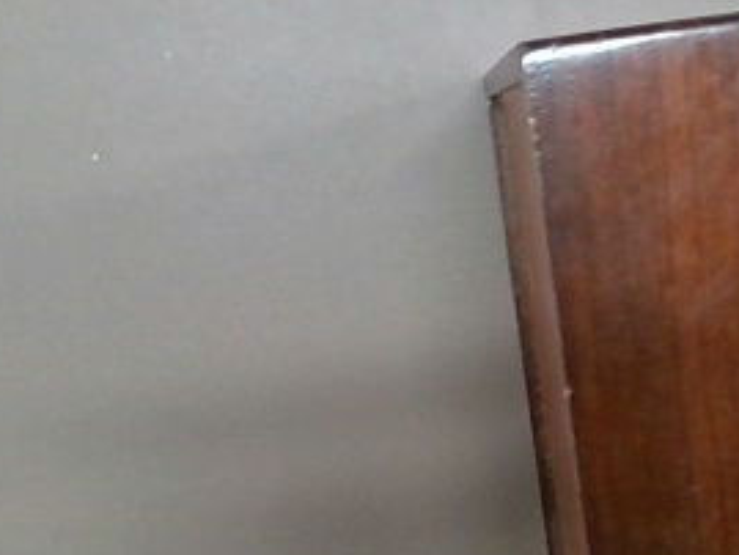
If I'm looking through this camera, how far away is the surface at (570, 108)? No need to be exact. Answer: ~33 centimeters
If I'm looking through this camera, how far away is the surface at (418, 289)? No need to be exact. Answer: ~55 centimeters
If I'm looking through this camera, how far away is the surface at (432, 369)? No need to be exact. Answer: ~56 centimeters
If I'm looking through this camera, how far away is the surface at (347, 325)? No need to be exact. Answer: ~56 centimeters
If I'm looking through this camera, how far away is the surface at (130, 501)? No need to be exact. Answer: ~57 centimeters
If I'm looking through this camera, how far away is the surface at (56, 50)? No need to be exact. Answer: ~55 centimeters
